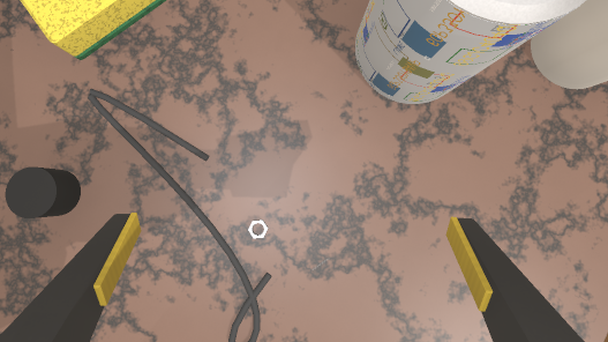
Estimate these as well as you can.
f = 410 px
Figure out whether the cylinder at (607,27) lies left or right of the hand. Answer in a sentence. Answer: Compared with the jaws, the cylinder at (607,27) is off to the right.
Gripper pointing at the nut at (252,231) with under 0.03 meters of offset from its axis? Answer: no
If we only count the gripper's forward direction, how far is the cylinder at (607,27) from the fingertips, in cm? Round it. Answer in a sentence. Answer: For the fingertips to be even with the cylinder at (607,27), the arm must advance 9 centimeters.
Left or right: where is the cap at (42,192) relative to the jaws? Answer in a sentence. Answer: To center on the cap at (42,192), the arm must translate left.
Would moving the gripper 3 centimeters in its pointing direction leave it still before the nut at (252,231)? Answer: yes
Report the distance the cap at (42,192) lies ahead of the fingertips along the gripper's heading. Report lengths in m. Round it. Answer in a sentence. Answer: Along where the gripper points, the separation between its tips and the cap at (42,192) is 0.06 meters.
